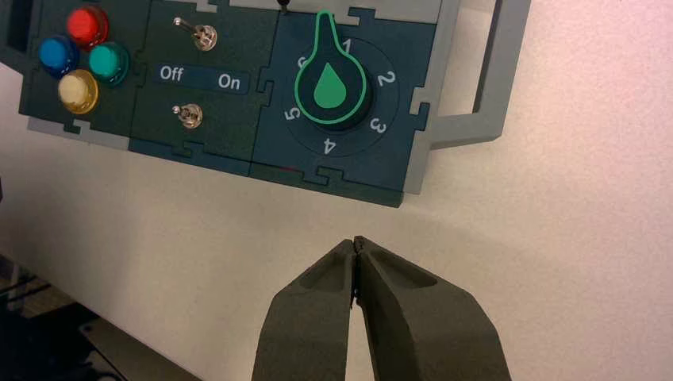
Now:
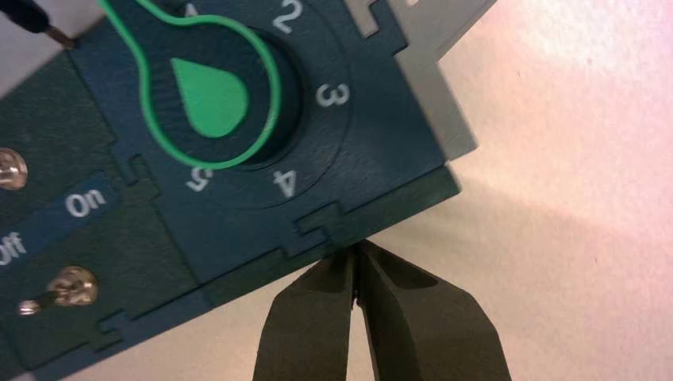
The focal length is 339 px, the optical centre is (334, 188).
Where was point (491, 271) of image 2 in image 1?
[532, 25]
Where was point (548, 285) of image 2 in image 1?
[578, 30]
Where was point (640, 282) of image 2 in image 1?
[652, 16]
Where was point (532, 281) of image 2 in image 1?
[565, 29]
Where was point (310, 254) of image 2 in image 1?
moved
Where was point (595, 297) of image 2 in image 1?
[617, 34]
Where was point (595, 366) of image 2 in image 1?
[622, 91]
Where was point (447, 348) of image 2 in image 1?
on the gripper
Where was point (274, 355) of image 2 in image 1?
on the gripper
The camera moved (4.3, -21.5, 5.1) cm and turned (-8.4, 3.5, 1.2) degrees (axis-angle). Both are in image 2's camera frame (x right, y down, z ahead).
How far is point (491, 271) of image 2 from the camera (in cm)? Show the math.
In image 1: (532, 25)
Lens distortion: small
Without the rotation = (532, 25) rotated by (8.4, -3.5, -1.2) degrees = (517, -38)
Disparity in y = -38 − 271 = -309 px
Pixels from centre = -38 − 188 = -226 px
Depth = (focal length × move down − pixels from centre × move ahead) ÷ disparity = (339 × (-21.5) − (-226) × 5.1) ÷ (-309) = (-7288.5 − (-1152.6)) ÷ (-309) = -6135.9 ÷ (-309) = 19.9 cm
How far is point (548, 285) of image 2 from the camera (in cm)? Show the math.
In image 1: (578, 30)
Lens distortion: small
Without the rotation = (578, 30) rotated by (8.4, -3.5, -1.2) degrees = (563, -32)
Disparity in y = -32 − 285 = -317 px
Pixels from centre = -32 − 188 = -220 px
Depth = (focal length × move down − pixels from centre × move ahead) ÷ disparity = (339 × (-21.5) − (-220) × 5.1) ÷ (-317) = (-7288.5 − (-1122)) ÷ (-317) = -6166.5 ÷ (-317) = 19.5 cm
